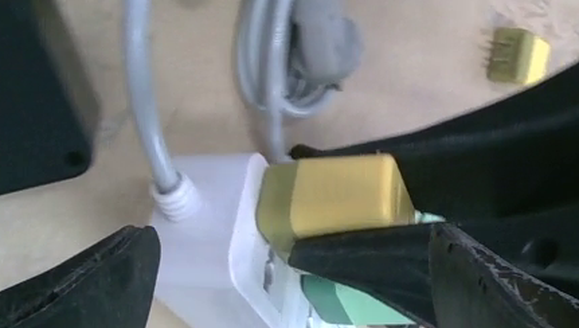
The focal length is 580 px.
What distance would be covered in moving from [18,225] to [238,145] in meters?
0.107

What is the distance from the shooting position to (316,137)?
330mm

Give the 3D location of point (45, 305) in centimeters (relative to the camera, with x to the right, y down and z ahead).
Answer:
(-3.9, 2.2, 9.4)

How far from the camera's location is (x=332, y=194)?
0.181 metres

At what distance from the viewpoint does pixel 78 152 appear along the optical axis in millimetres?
190

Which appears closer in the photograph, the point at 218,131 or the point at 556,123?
the point at 556,123

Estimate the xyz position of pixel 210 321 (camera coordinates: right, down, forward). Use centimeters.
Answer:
(-2.7, 5.4, 20.2)

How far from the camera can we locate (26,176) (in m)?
0.193

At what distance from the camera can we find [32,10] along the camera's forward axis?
16.7 cm

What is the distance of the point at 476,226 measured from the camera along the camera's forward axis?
0.524 feet

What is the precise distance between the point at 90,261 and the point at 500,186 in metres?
0.131

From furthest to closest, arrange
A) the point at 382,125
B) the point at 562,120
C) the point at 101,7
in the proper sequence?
1. the point at 382,125
2. the point at 101,7
3. the point at 562,120

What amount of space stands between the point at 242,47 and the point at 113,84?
0.064m

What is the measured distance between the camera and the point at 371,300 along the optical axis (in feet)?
0.686

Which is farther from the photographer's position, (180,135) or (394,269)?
(180,135)

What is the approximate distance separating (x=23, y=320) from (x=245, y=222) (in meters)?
0.102

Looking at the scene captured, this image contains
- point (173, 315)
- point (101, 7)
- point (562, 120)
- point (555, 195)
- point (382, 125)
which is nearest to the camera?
point (562, 120)

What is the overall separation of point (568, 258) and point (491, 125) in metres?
0.050

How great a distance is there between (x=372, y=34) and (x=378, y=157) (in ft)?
0.588

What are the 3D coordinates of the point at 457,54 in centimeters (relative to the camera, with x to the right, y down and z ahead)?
(12.1, -7.9, 40.7)

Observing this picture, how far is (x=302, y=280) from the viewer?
0.710ft

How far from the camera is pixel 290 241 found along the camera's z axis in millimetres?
191
